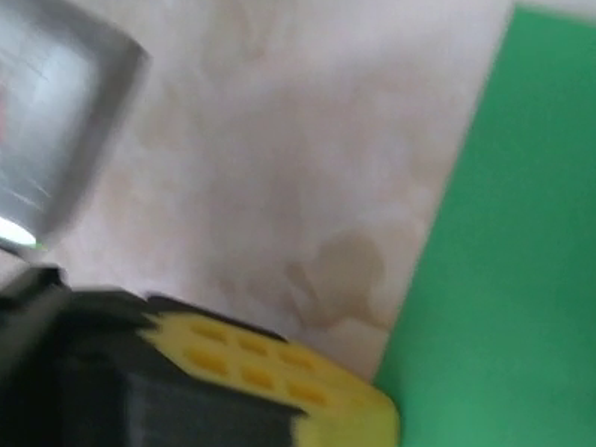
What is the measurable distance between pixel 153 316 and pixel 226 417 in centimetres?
3.9

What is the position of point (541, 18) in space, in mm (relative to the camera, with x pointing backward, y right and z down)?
(-114, 48, -40)

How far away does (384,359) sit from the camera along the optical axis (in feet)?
0.474

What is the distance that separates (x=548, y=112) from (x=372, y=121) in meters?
0.046

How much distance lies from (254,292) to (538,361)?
0.094 metres

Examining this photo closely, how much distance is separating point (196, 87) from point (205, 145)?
2.1 cm

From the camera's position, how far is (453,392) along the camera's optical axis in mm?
129

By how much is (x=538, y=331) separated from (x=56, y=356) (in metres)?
0.095

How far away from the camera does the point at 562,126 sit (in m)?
0.111

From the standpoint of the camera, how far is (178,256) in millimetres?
218

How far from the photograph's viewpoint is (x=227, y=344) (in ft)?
0.453

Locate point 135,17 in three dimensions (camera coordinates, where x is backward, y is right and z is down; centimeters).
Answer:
(-23.9, -6.2, -7.9)

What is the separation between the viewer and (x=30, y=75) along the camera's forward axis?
0.090m

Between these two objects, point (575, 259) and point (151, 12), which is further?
point (151, 12)

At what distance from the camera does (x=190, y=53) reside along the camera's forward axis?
0.686 ft

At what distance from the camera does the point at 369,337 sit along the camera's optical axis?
14.8 centimetres

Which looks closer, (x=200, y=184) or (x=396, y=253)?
(x=396, y=253)

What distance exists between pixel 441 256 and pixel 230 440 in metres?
0.061

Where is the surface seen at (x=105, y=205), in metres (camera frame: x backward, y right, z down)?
(-0.262, -0.082, -0.007)

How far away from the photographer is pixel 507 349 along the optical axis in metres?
0.119

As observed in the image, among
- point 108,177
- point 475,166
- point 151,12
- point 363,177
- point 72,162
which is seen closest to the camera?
point 72,162

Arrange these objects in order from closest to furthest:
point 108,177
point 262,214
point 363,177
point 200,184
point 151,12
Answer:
1. point 363,177
2. point 262,214
3. point 200,184
4. point 151,12
5. point 108,177
